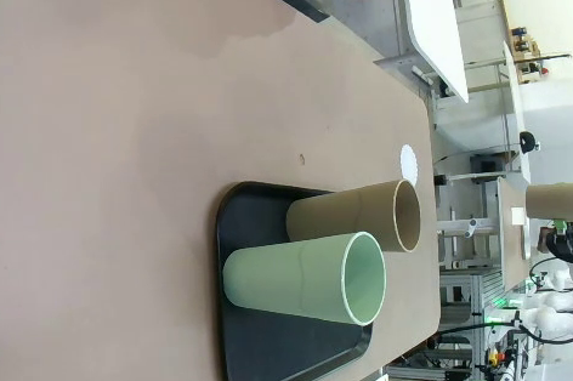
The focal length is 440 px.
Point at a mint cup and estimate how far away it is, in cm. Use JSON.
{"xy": [329, 278], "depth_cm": 37.7}
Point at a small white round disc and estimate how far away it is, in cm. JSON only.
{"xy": [408, 158], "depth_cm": 95.6}
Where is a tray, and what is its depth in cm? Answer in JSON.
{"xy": [276, 352], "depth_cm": 53.4}
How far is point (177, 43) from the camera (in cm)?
42.0
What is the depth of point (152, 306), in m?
0.387
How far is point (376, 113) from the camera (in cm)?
83.0
